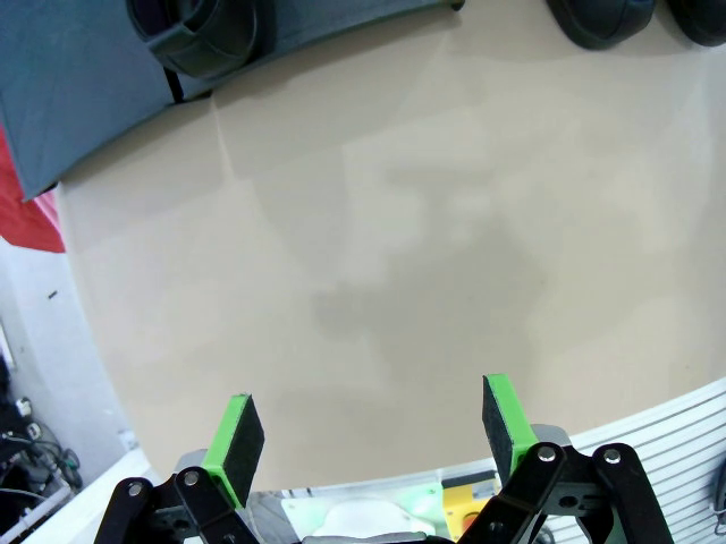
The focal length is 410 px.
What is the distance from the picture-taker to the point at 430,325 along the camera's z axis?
33.2 centimetres

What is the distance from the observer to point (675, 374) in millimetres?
302

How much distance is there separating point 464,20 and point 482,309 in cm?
23.8

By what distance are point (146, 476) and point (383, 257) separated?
1.559 metres

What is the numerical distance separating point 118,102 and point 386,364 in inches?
12.41

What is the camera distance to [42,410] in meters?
1.725

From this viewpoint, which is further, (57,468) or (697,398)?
(57,468)

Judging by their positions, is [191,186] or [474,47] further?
[191,186]

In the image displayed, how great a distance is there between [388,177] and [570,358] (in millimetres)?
216

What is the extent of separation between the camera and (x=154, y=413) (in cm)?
40.1

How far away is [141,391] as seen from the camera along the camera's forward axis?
0.399 m

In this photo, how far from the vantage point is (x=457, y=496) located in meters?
0.463

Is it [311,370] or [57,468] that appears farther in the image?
[57,468]

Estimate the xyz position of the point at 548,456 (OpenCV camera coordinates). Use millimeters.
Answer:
(47, 45, 90)

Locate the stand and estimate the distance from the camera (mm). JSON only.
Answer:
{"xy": [92, 79], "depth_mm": 261}

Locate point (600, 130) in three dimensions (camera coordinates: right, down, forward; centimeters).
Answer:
(19.1, -12.0, 27.9)

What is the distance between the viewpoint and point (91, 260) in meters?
0.379

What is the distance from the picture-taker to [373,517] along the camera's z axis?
499 mm
